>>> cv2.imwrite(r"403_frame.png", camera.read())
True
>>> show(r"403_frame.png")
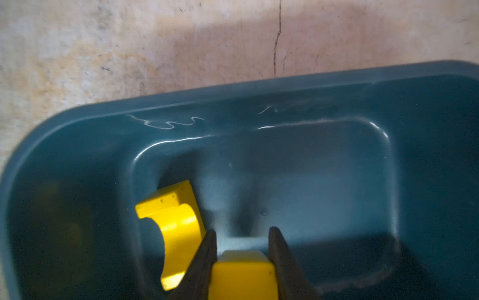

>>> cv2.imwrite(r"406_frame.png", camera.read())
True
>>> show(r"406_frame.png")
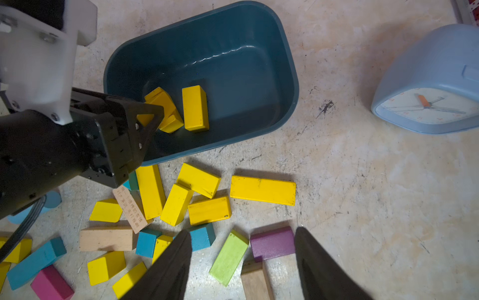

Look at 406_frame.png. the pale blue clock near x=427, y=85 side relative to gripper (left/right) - Right.
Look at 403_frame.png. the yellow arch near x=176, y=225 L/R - Left.
